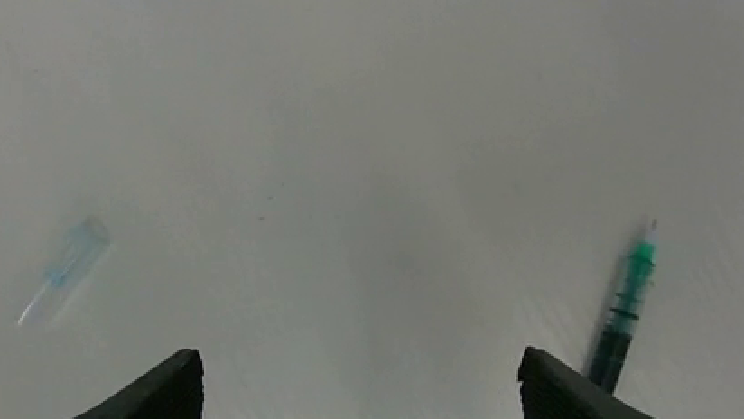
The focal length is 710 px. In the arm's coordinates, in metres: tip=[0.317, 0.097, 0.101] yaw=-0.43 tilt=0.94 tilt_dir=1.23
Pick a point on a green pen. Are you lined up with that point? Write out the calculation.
Green pen: pixel (616, 333)
Going straight down, the gripper lands at: (395, 350)
Offset right in the image: about 0.072 m
Offset up in the image: about 0.006 m
Image right, in the arm's axes = (cos(yaw), sin(yaw)) = (cos(-0.43), sin(-0.43)) = (0.909, -0.417)
Image up, in the arm's axes = (-sin(yaw), cos(yaw)) = (0.417, 0.909)
Move = offset right * image right + offset up * image up = 0.072 * (0.909, -0.417) + 0.006 * (0.417, 0.909) = (0.068, -0.025) m
Target = tip + move = (0.317, 0.097) + (0.068, -0.025) = (0.385, 0.072) m
Distance to move = sqrt(0.068^2 + (-0.025)^2) = 0.072 m
Lined up (within 0.02 m)? 0.072 >= 0.02, so no
